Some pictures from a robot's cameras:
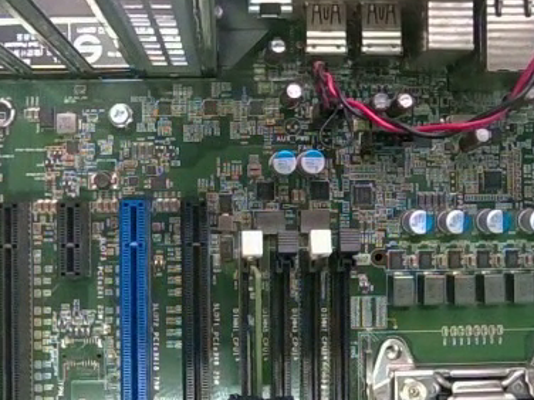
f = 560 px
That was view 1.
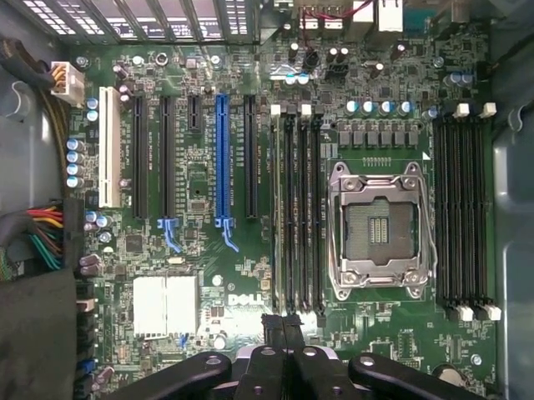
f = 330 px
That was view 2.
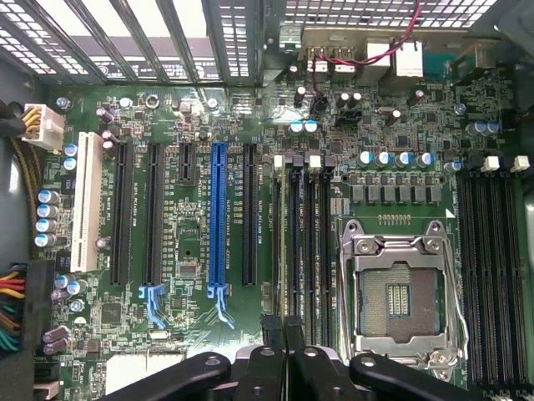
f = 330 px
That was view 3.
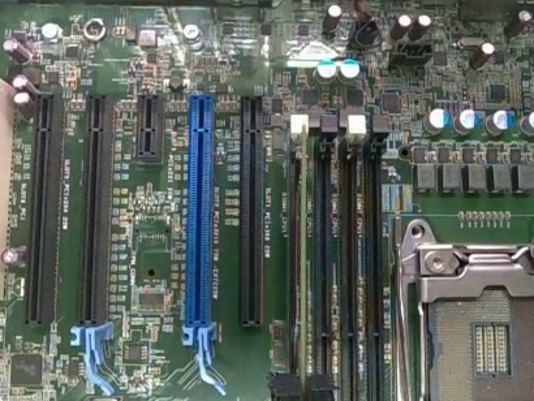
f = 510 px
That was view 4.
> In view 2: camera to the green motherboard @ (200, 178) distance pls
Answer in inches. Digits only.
9.8
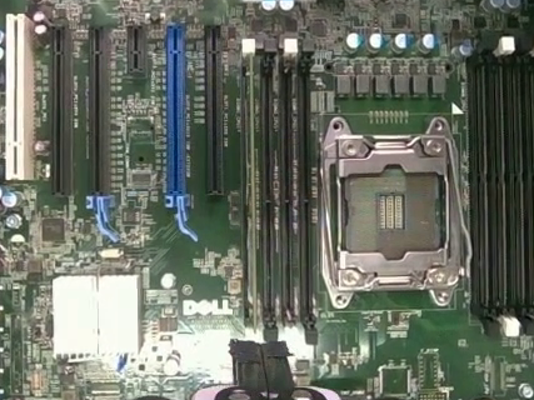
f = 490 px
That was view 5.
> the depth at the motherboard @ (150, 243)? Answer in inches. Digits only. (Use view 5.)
10.5
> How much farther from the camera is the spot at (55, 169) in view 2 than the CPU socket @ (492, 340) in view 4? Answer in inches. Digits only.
1.4
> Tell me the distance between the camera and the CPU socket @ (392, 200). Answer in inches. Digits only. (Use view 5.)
10.8
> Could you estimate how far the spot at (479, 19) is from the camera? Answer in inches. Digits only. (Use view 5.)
10.9
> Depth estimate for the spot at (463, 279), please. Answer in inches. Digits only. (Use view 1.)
7.7
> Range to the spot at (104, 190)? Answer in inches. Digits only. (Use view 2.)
9.1
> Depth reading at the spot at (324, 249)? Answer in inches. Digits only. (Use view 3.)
8.4
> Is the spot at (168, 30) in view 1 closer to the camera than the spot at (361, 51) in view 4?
Yes.
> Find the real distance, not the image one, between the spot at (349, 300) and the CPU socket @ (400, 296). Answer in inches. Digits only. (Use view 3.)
1.3
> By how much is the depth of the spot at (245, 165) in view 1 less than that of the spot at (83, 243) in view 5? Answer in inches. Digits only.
2.7
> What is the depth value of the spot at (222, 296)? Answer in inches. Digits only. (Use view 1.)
7.6
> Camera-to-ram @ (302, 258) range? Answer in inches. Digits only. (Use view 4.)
8.0
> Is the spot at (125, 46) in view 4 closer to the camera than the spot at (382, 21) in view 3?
No.
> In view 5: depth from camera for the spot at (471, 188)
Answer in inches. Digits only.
10.9
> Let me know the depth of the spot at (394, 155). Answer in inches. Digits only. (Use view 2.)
9.9
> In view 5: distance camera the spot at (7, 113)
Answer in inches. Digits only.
9.6
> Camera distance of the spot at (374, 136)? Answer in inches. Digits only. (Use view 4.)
7.7
